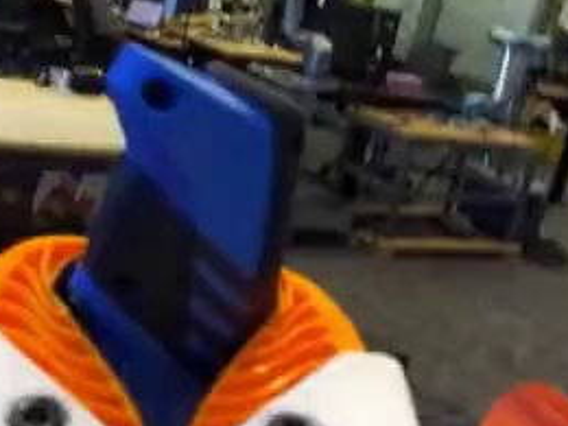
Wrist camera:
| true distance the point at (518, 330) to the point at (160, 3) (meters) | 3.45 |
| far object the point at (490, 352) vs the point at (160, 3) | point at (160, 3) |
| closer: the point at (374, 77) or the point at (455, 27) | point at (374, 77) |
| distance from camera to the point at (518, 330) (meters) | 3.57 |
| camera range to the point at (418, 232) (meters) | 4.55 |
